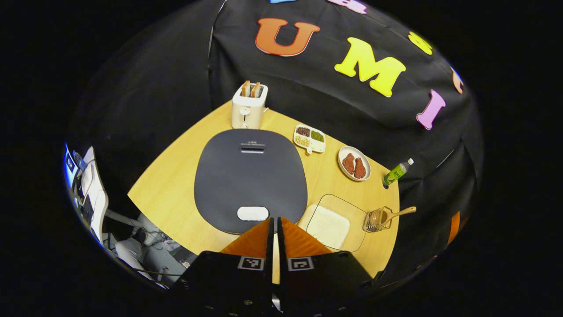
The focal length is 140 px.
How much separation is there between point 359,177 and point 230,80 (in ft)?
2.859

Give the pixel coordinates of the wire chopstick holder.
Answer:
(377, 219)

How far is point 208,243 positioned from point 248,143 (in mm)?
296

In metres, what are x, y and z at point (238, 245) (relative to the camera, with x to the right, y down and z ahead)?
(-0.032, 0.071, 0.084)

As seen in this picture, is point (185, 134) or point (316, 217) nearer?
point (316, 217)

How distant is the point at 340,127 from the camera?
732mm

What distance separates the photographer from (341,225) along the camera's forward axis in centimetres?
36.8

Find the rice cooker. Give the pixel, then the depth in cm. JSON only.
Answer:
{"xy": [250, 178], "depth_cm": 22.6}

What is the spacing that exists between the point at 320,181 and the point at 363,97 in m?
0.541

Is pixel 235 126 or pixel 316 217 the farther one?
pixel 235 126

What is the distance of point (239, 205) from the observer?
0.632ft

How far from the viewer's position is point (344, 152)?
1.867 feet

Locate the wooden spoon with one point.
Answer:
(398, 213)

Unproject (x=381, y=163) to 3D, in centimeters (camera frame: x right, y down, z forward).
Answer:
(67.1, 1.7, 77.1)

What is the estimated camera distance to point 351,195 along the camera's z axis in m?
0.448

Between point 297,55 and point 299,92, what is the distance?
23.3 cm

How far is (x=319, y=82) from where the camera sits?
575mm

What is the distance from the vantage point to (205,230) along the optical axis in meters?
0.278

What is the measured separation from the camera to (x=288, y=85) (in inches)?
24.53

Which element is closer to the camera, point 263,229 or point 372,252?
point 263,229
